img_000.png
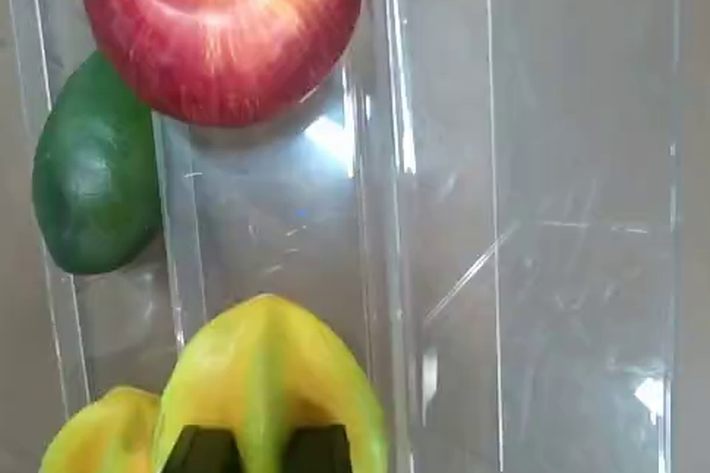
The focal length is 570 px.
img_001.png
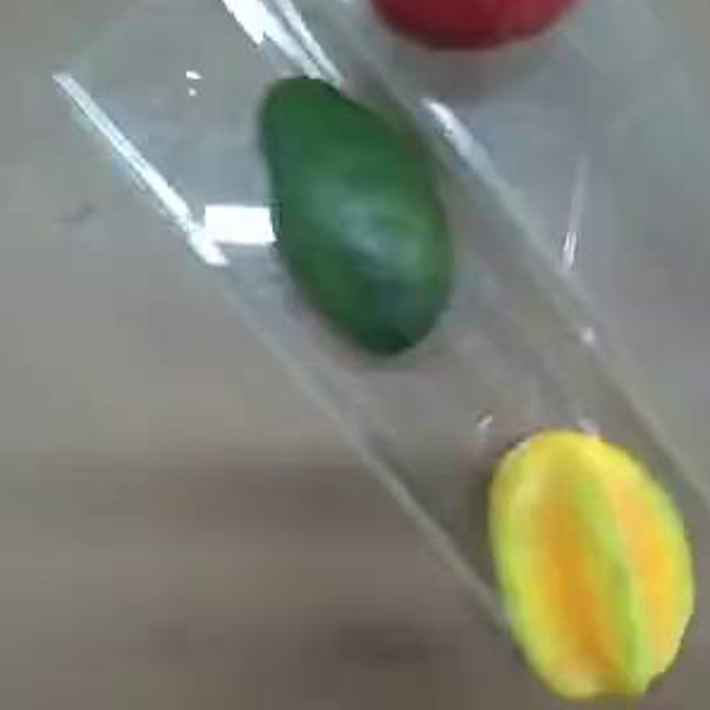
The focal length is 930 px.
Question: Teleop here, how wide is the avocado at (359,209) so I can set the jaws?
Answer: About 5.5 cm across.

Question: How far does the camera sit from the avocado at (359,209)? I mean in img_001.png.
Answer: Estimated at 29.5 cm.

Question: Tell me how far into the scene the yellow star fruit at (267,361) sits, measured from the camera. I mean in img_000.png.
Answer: About 15.2 cm.

